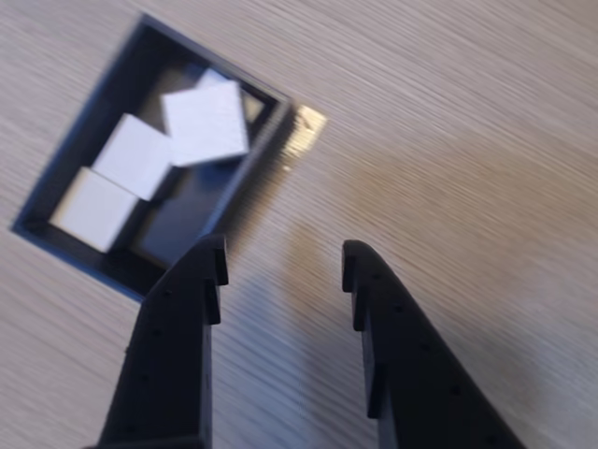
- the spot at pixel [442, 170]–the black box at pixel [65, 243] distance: 0.223 m
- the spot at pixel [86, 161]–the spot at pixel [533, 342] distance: 0.285 m
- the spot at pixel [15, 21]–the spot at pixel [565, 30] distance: 0.356 m
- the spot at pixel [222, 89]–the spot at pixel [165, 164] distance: 0.054 m
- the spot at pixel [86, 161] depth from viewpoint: 0.190 m
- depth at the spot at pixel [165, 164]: 0.188 m
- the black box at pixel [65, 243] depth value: 0.184 m
